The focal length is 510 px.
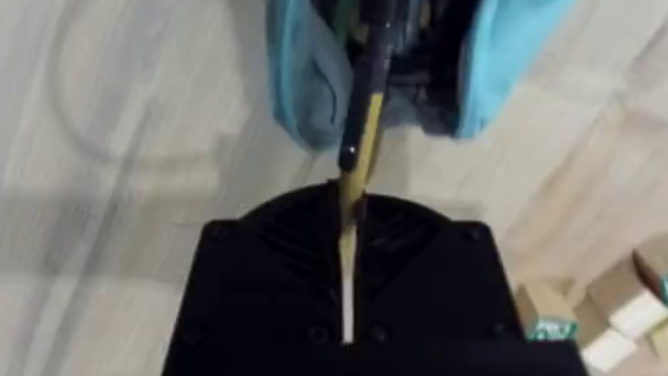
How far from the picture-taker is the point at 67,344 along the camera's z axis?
1.153 ft

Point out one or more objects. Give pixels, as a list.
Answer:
- slim yellow pen (362, 136)

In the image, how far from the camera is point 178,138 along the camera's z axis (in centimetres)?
28.2

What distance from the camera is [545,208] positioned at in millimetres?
317

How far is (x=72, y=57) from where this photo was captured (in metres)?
0.257

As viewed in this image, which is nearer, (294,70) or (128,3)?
(294,70)

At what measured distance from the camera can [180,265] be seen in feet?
1.066

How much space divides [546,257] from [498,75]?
0.585 ft

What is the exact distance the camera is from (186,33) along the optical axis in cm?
25.4

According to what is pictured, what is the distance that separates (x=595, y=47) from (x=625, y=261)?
154 millimetres

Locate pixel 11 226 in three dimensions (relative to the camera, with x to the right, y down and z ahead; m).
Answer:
(-0.190, 0.023, 0.304)

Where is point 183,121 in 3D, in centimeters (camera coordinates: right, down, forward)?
(-8.2, -3.7, 27.7)

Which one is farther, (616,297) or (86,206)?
(616,297)

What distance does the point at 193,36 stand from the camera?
0.255 meters

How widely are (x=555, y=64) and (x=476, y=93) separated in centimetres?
9.9

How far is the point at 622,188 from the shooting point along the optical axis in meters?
0.313

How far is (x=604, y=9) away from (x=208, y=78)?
8.34 inches
